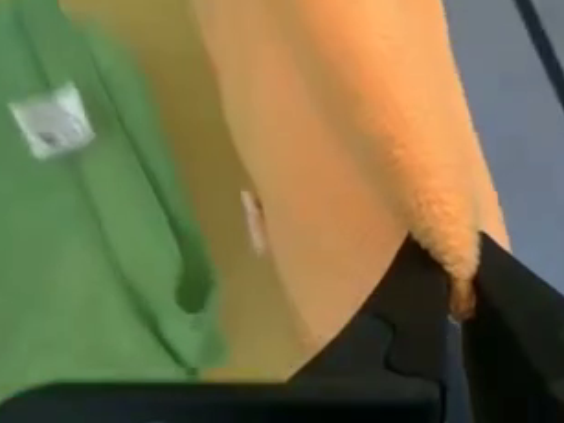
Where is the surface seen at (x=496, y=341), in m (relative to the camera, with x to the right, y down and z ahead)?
(0.024, 0.015, 0.066)

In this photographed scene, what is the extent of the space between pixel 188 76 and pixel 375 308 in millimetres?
204

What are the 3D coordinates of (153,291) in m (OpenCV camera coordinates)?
(-0.042, 0.027, 0.214)

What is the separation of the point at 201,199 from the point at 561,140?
4.909ft

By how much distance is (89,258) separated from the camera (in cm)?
21.0

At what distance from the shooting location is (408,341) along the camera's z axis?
0.069 metres

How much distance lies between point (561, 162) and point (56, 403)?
163.5cm

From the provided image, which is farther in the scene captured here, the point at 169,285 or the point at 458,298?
the point at 169,285

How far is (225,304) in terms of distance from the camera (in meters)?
0.238

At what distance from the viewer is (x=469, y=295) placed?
83 mm

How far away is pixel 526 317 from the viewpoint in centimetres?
7.1

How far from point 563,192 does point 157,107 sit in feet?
4.720

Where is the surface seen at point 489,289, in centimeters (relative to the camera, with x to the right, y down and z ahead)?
(2.9, 1.1, 8.0)

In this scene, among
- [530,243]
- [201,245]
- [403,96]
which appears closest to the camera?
[403,96]

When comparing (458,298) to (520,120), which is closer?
(458,298)

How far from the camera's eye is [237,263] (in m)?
0.246

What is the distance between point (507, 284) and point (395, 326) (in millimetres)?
20

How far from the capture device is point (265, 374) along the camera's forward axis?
240 millimetres

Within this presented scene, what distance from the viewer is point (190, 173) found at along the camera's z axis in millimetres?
249

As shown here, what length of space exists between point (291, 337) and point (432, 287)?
0.170 metres

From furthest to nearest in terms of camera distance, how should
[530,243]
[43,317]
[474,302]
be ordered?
[530,243]
[43,317]
[474,302]

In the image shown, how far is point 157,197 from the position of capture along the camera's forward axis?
22.9 centimetres

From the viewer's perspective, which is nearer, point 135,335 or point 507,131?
point 135,335
